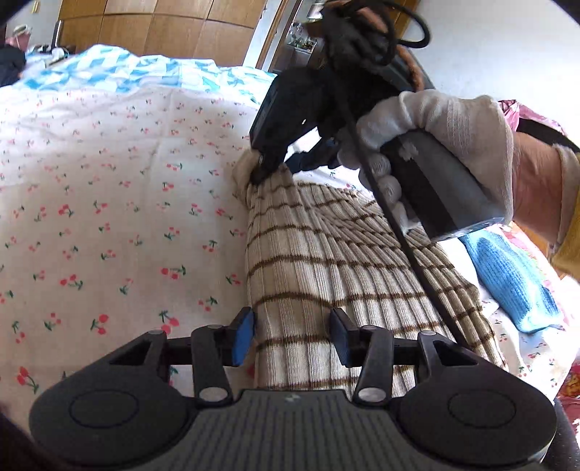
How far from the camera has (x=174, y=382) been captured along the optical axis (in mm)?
128

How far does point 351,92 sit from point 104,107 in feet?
1.29

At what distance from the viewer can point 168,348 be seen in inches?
3.26

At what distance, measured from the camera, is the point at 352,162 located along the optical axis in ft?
0.56

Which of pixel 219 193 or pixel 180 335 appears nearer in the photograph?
pixel 180 335

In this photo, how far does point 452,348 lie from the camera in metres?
0.08

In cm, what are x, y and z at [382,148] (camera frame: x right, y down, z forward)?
(5.3, -6.1, 14.6)

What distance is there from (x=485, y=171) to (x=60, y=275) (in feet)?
0.88

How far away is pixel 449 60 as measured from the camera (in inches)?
58.06

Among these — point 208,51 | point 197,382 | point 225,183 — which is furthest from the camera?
point 208,51

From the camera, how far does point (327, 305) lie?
5.40 inches

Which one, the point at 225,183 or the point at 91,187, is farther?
the point at 225,183

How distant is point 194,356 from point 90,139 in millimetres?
352

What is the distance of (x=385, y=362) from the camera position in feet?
0.24

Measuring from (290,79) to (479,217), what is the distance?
14.0 centimetres

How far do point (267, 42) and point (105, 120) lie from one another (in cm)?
271.1

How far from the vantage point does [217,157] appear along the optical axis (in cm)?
31.7

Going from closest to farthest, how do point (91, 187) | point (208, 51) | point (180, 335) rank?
point (180, 335)
point (91, 187)
point (208, 51)

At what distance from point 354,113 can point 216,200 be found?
15.4 centimetres

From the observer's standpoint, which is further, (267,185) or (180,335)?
(267,185)

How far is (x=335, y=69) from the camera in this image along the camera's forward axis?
0.13 meters

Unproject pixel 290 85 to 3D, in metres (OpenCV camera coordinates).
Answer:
(-0.001, -0.107, 0.150)

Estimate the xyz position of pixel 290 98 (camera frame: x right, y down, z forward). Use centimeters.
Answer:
(-0.1, -10.0, 15.7)
